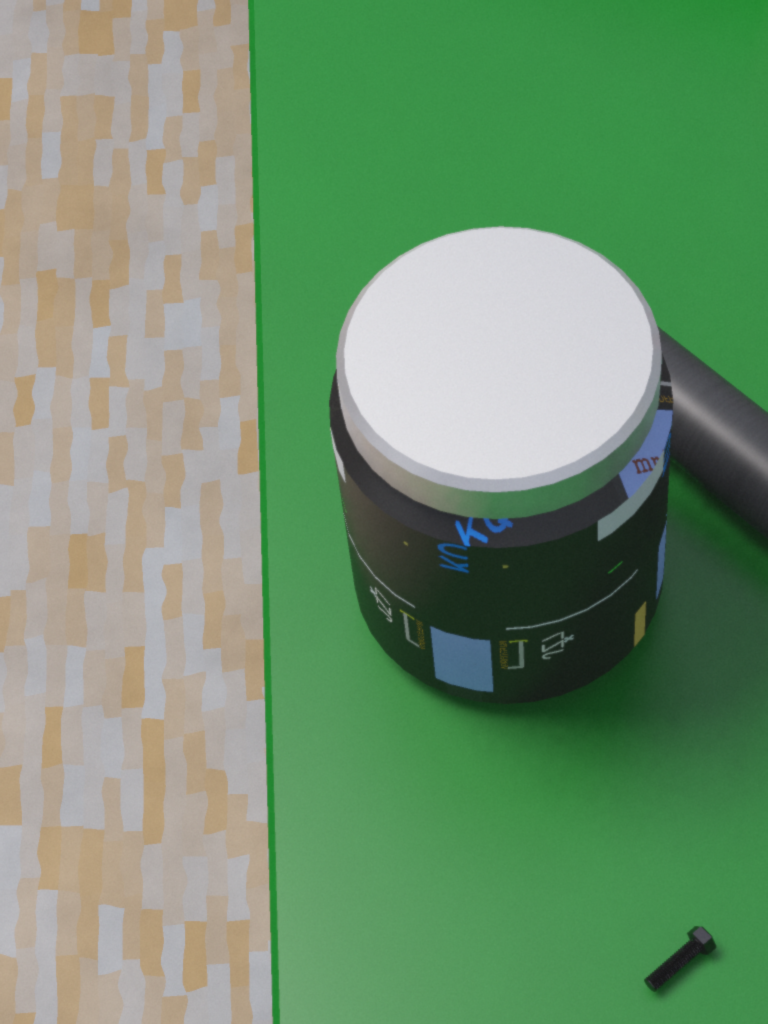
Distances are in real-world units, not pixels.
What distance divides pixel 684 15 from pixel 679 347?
138 mm

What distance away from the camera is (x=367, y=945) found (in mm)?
588

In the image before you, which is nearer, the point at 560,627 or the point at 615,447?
the point at 615,447

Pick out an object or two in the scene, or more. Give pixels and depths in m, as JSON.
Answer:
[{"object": "jar", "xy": [503, 462], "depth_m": 0.538}]

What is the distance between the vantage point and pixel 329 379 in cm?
67.5

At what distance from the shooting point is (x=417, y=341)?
557mm

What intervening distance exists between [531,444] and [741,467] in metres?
0.102

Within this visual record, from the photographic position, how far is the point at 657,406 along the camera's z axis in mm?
558

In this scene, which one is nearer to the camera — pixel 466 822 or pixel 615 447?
pixel 615 447

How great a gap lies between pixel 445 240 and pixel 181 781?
983 mm

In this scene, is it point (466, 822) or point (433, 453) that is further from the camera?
point (466, 822)

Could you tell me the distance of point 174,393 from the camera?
1672mm

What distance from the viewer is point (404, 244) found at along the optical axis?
69.8 cm

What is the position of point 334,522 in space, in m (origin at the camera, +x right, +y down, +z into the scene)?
(-0.013, 0.003, 0.651)

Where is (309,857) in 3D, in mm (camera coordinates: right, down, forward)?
(-18, 83, 601)

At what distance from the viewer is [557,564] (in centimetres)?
56.0

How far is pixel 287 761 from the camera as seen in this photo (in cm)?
61.5

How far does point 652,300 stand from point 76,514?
98.4cm
